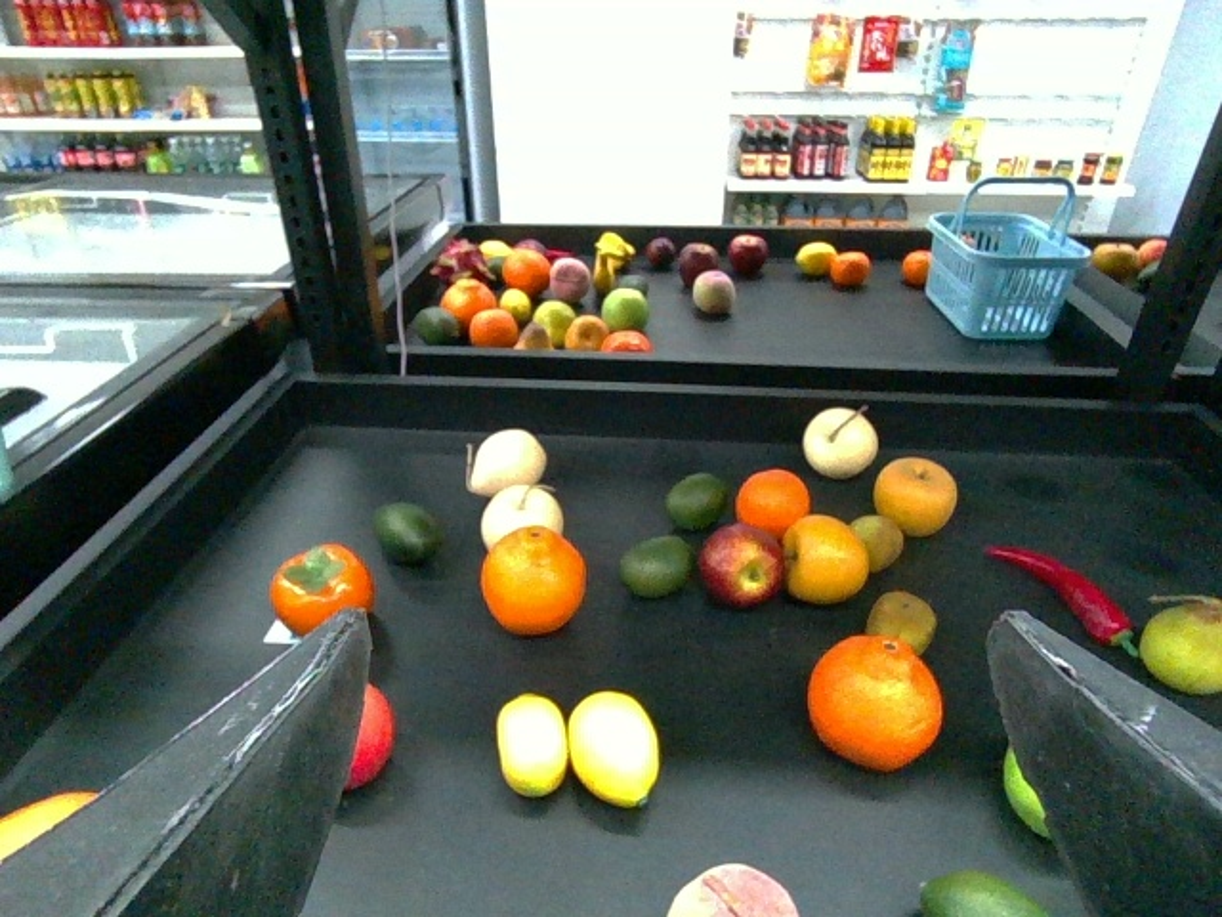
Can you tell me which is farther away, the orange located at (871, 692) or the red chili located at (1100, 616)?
red chili
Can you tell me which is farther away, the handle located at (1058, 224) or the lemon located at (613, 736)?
handle
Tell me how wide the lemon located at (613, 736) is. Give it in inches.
2.6
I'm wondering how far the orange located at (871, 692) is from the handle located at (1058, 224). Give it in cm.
123.6
